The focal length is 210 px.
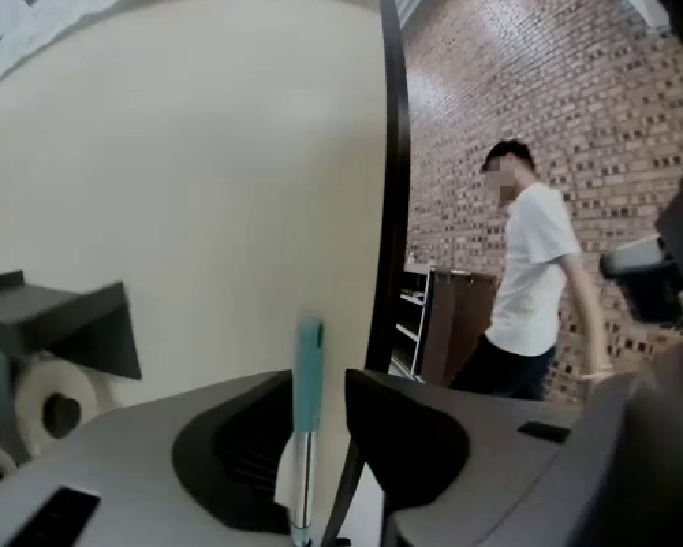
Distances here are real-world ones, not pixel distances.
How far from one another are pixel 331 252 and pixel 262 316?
7.7 cm

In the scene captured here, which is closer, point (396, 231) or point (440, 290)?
point (396, 231)

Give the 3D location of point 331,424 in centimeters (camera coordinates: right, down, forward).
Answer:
(-0.8, 16.1, 19.3)

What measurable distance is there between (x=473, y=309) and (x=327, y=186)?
5.067 ft

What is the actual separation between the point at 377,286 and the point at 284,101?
18.1cm

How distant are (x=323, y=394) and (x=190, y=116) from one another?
278 millimetres

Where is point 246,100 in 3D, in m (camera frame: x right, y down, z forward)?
(-0.076, -0.145, 0.129)

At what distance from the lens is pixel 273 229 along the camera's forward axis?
151 mm

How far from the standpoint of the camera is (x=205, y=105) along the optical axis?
119 millimetres

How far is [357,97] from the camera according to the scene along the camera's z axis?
0.511 feet

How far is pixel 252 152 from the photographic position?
0.138m

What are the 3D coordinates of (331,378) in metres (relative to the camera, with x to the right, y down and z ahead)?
(-0.008, 0.099, 0.184)

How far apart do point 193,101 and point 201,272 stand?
0.148 m

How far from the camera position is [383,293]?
18.7 centimetres

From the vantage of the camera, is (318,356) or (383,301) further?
(383,301)

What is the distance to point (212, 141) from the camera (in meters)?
0.127

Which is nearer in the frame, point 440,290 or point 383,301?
point 383,301

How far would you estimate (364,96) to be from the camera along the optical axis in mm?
157

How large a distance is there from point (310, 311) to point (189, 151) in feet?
0.544

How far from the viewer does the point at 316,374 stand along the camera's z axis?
0.156m

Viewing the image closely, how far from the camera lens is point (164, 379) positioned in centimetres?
13.6
